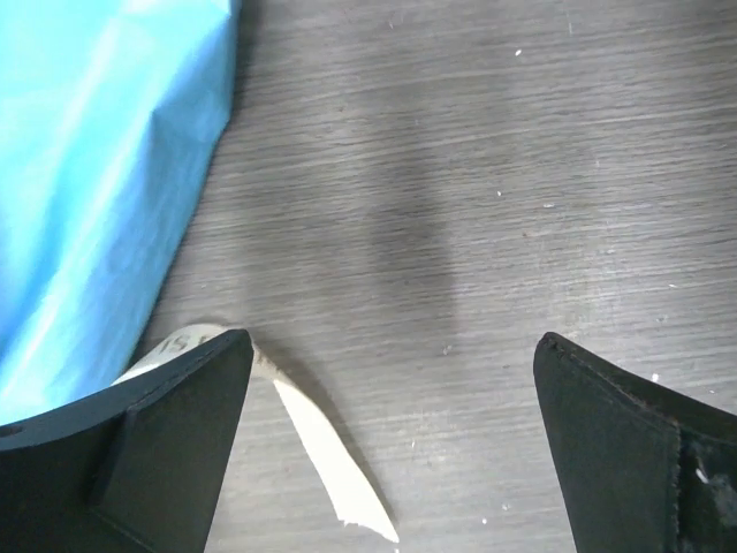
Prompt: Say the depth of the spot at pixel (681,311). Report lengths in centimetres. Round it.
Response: About 21 cm.

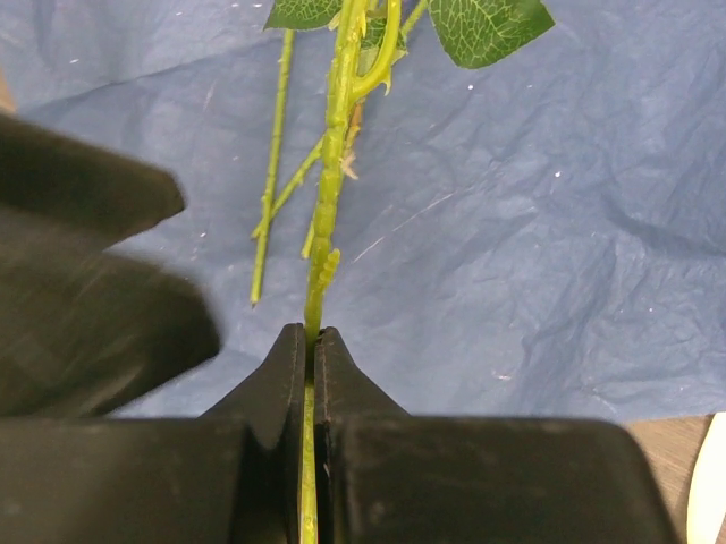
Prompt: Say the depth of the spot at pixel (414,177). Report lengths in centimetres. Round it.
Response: About 29 cm.

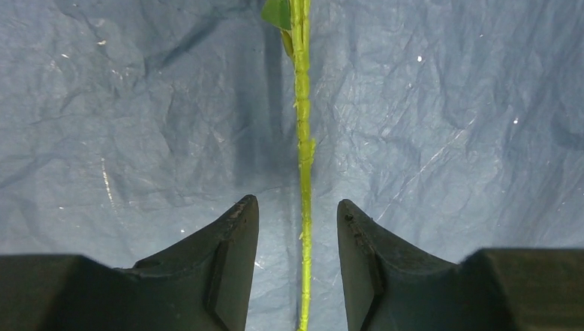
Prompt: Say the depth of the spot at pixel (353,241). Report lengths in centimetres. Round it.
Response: About 9 cm.

